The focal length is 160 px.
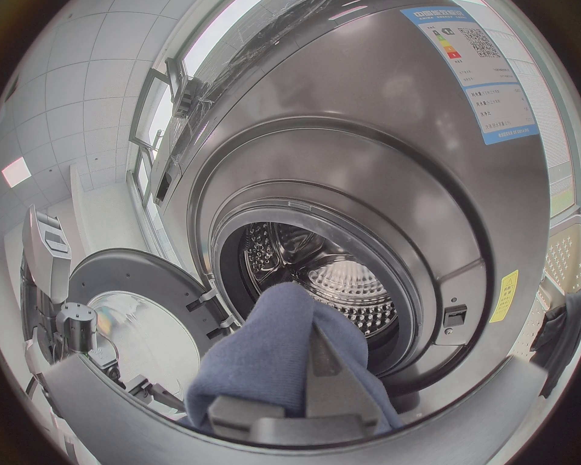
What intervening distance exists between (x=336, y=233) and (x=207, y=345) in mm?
362

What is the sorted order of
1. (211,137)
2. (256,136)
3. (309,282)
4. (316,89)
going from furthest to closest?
(309,282) > (211,137) > (256,136) > (316,89)

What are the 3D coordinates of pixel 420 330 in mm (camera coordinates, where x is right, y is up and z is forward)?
(128, -96, 111)

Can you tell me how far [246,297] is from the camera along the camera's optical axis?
0.320m

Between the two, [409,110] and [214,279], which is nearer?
[409,110]

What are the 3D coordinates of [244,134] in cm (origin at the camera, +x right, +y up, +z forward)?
(-4.3, 9.2, 12.9)

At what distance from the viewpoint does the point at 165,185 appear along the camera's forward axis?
0.829 ft

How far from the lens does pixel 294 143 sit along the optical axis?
0.115 meters

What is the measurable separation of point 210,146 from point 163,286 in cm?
27.5

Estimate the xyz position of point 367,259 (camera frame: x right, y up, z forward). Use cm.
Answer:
(6.1, -2.1, 11.7)

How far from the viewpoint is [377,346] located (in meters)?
0.194

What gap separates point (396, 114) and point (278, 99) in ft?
0.285

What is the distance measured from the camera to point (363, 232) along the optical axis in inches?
4.48

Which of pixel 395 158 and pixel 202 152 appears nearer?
pixel 395 158

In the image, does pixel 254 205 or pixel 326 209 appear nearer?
pixel 326 209

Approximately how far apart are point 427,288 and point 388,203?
0.269 ft

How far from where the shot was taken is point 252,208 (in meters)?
0.163

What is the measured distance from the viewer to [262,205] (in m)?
0.154

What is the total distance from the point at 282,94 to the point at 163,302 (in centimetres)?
37.9

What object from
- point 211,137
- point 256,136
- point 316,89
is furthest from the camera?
point 211,137

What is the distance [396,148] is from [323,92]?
0.062 meters

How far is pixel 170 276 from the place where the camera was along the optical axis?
0.257 meters

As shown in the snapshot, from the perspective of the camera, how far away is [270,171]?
13.9cm
